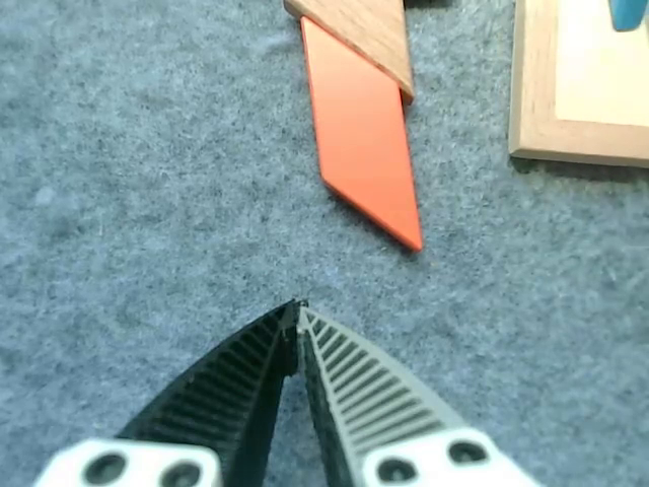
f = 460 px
what depth is the wooden triangle near (x=361, y=30) at
In cm, please. No need to be exact. Format: JSON
Answer: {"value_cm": 13}
How far apart are the orange parallelogram near (x=365, y=162) and the wooden triangle near (x=361, y=30) in real space, point to point (cm)? No need to be exact. Format: JSON
Answer: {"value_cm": 4}
Taking 30 cm as the threshold, is the orange parallelogram near (x=365, y=162) beyond it from the camera? Format: JSON
Answer: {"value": false}
What is the direct line distance between the spot at (x=401, y=33) and the spot at (x=429, y=170) (cm)? No need to be exact. Format: JSON
Answer: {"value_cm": 4}
